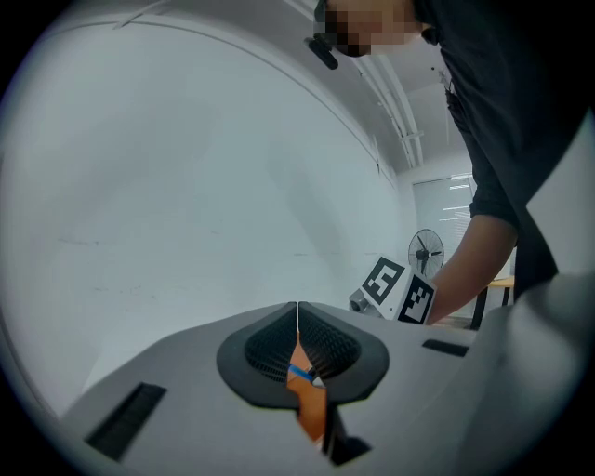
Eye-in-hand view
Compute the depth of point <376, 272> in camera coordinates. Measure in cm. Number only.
16.9
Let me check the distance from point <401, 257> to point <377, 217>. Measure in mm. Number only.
1340
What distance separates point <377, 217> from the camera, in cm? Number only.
123.3
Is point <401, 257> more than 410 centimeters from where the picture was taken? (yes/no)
No.
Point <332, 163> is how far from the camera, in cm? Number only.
76.3
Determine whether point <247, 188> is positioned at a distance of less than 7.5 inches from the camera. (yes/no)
No.
